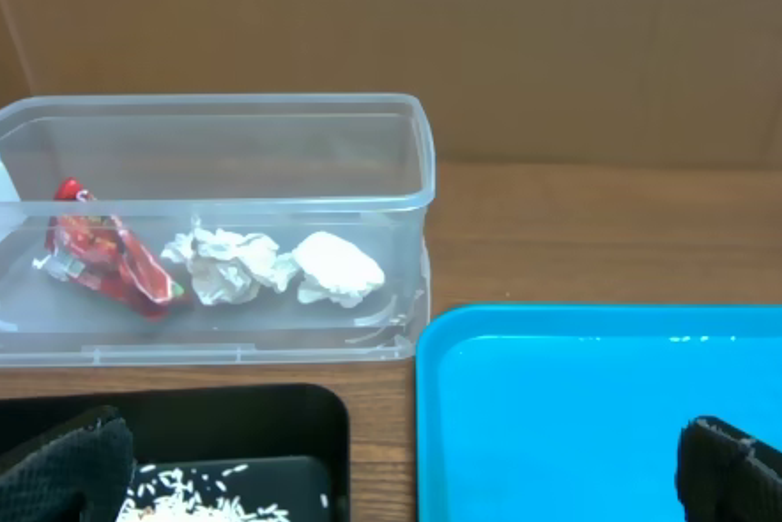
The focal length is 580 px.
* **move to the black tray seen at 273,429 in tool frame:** Left: 65 mm; down: 136 mm; forward: 138 mm
